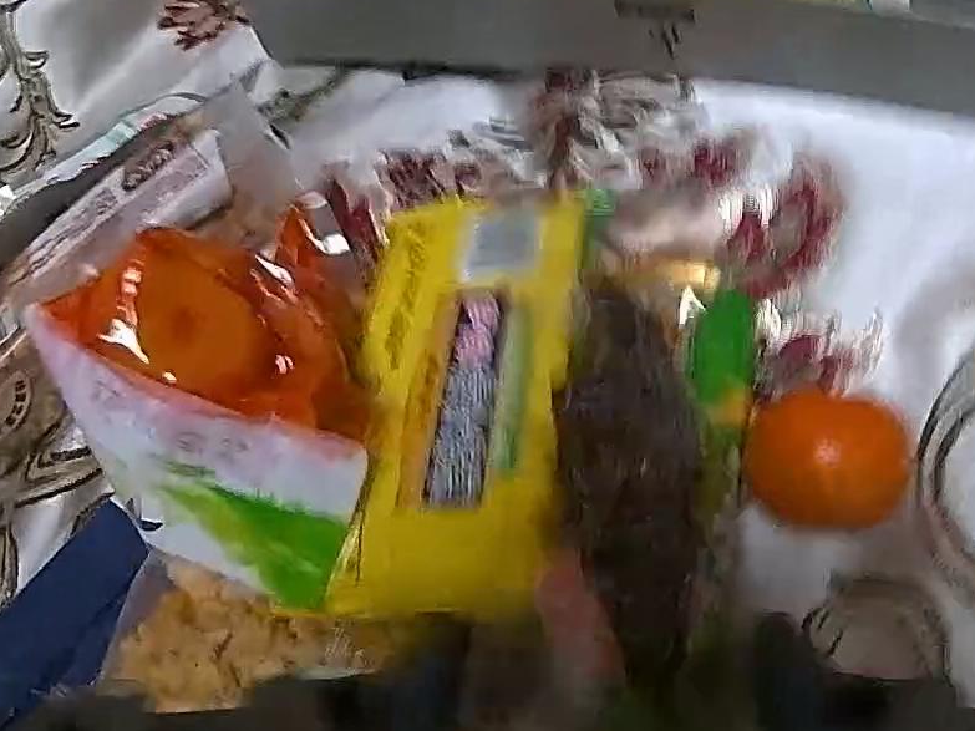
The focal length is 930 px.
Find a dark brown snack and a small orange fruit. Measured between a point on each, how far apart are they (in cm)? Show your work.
Dark brown snack: pixel (630, 473), depth: about 16.8 cm
Small orange fruit: pixel (826, 460), depth: about 17.3 cm
Gap across the image: about 3.7 cm
Depth gap = 17.3 - 16.8 = 0.5 cm
Total distance = sqrt(gap across the image^2 + depth gap^2) = sqrt(3.7^2 + 0.5^2) = 3.7 cm
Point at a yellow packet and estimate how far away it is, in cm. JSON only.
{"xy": [458, 410], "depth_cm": 17.9}
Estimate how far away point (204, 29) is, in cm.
36.1
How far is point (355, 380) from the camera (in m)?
0.177
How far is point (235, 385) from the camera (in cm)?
15.8
